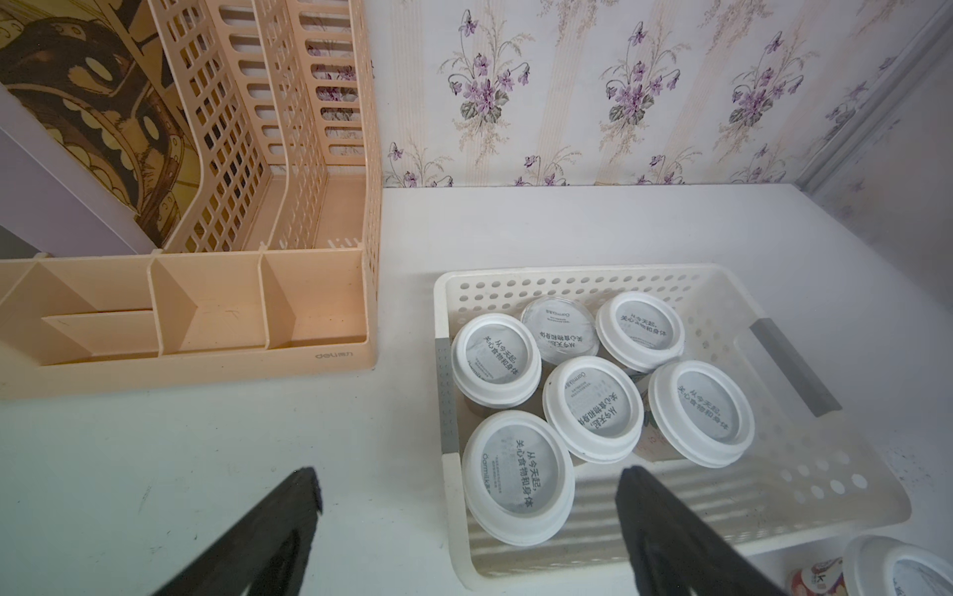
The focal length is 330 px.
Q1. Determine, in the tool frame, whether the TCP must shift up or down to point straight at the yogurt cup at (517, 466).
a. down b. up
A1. a. down

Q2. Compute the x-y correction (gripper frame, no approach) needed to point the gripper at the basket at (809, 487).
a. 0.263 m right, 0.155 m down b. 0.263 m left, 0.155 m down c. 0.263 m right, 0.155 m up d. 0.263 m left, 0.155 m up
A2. a. 0.263 m right, 0.155 m down

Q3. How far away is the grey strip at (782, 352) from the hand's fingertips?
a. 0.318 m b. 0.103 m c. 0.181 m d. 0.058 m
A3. a. 0.318 m

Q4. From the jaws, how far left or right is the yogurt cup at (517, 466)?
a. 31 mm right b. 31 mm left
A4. a. 31 mm right

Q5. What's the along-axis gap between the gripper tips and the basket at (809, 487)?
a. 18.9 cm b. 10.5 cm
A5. b. 10.5 cm

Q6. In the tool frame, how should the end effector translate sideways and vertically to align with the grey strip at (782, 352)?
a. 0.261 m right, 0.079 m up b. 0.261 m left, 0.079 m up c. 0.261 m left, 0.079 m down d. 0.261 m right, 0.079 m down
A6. d. 0.261 m right, 0.079 m down

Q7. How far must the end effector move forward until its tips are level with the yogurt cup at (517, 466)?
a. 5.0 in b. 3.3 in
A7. b. 3.3 in

